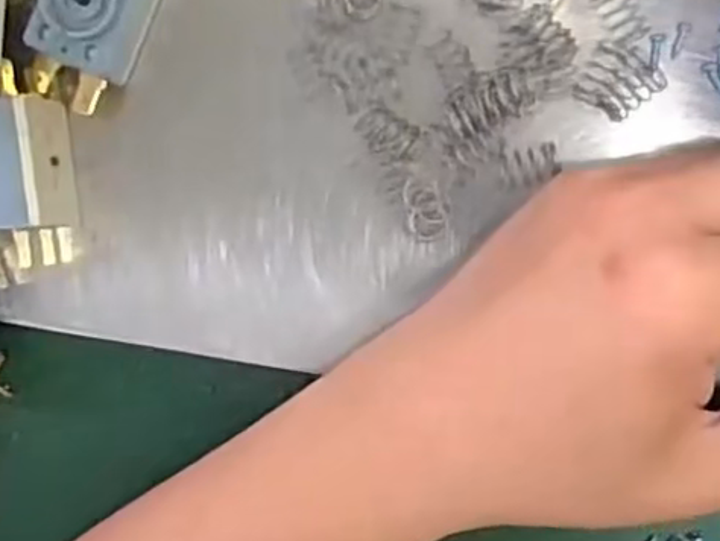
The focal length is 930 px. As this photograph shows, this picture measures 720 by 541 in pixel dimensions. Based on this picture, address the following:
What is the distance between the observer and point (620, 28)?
10.39 inches

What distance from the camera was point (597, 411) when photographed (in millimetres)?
201

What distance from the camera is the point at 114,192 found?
0.291 m

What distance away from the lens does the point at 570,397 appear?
0.665 ft

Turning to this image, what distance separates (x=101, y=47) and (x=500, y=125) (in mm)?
115

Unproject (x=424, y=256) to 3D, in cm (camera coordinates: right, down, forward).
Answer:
(1.9, -0.4, 26.7)

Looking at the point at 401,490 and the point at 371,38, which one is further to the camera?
the point at 371,38

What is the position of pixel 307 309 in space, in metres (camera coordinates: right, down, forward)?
(-0.015, 0.012, 0.277)

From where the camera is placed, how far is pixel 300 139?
27.9cm

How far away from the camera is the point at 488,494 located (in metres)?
0.218

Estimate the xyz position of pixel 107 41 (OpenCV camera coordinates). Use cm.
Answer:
(-7.1, -6.4, 26.8)

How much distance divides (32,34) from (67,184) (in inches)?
1.75

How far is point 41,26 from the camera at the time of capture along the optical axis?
0.881 ft

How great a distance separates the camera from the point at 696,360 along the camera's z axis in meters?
0.195

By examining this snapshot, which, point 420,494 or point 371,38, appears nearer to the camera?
point 420,494

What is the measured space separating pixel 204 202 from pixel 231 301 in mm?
31

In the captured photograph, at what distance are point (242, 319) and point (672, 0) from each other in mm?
155

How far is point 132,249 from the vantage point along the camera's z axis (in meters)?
0.289

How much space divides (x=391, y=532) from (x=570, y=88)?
13.3cm
